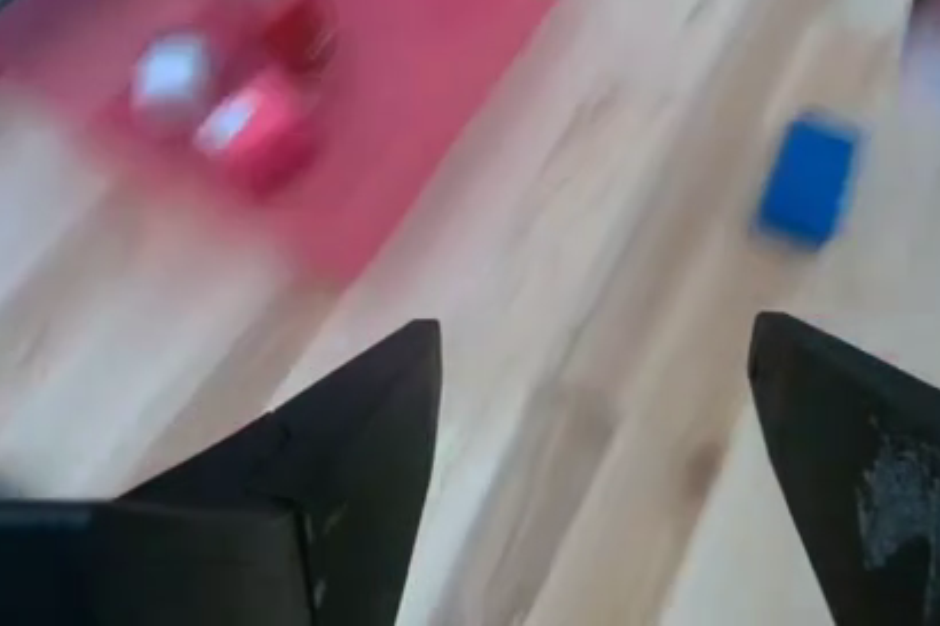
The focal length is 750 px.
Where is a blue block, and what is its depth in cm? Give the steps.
Position in the image: (805, 177)
Endpoints: (773, 167), (847, 193)
Size in pixels = √((847 − 773)² + (193 − 167)²) = 78 px
Physical size ≈ 3.6 cm
Distance from the camera = focal length × physical size / size in pixels = 750 × 3.6 / 78 = 34.6 cm
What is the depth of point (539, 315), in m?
0.334
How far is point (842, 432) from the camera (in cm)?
7.9
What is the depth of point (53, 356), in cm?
31.6
